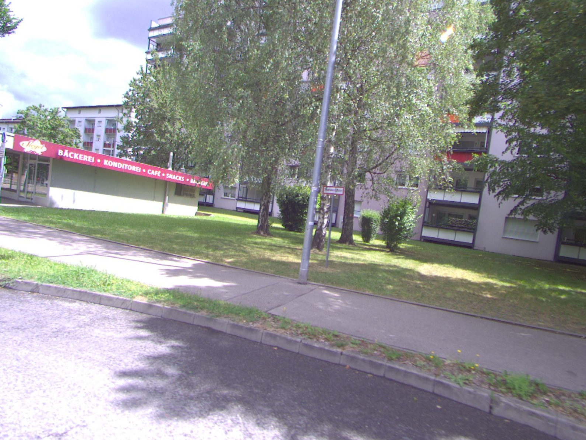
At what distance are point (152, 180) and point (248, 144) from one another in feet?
58.4

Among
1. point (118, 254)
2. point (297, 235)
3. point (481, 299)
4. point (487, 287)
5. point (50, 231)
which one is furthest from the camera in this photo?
point (297, 235)

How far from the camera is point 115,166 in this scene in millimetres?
22407

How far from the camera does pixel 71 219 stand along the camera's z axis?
14409 millimetres

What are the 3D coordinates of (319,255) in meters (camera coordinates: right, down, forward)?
(0.88, 1.14, 12.20)

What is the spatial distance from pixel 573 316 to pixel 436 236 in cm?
2034

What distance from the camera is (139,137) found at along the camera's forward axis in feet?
122

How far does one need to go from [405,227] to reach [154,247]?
34.3ft

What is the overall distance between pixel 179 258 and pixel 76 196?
16.3 m

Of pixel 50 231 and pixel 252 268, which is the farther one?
pixel 50 231

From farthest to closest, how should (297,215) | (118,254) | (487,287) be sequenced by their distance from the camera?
1. (297,215)
2. (487,287)
3. (118,254)

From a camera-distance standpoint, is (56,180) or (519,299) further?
(56,180)

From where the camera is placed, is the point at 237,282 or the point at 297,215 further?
the point at 297,215

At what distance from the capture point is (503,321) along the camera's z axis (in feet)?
19.6

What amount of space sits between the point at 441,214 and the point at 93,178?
25.7m

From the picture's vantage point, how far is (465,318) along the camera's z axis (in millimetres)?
5946

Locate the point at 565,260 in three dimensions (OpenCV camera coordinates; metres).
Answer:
(16.86, 2.40, 22.23)

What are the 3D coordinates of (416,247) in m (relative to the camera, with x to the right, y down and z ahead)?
(7.37, 1.59, 21.61)

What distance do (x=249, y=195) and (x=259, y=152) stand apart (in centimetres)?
3042

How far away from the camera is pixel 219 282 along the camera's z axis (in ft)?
21.9

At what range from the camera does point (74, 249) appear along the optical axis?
8.43 metres

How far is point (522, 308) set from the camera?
7374 mm

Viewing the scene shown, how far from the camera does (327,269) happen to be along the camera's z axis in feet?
30.4
